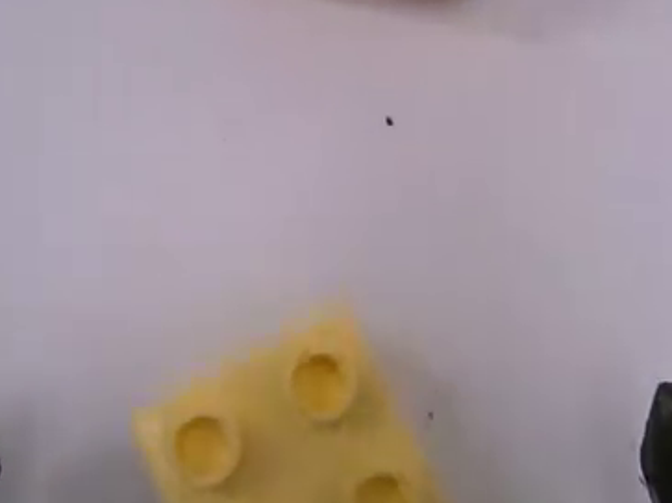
### offset fingertips→the loose block at pixel 306,470, gripper frame, all three axes
Answer in centimetres. Leave out the unit. Positive means right and down and forward.
(-0.1, 0.3, -0.4)

